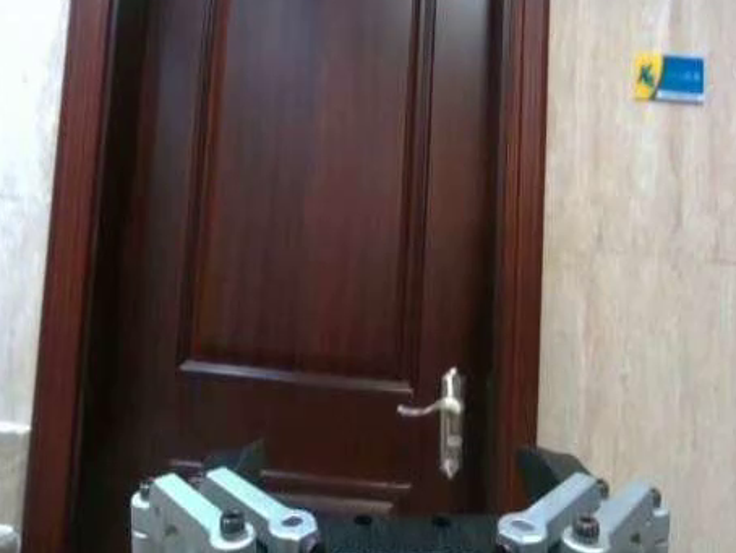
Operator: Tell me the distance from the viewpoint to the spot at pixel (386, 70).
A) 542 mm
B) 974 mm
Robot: B) 974 mm
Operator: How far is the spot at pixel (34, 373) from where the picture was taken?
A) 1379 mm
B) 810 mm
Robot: B) 810 mm
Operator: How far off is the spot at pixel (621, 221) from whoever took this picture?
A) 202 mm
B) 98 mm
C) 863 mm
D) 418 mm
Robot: C) 863 mm
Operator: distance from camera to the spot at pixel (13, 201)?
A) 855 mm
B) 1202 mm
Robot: A) 855 mm
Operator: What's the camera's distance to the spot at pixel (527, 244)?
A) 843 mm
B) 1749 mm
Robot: A) 843 mm
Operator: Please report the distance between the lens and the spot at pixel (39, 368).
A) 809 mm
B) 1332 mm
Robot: A) 809 mm
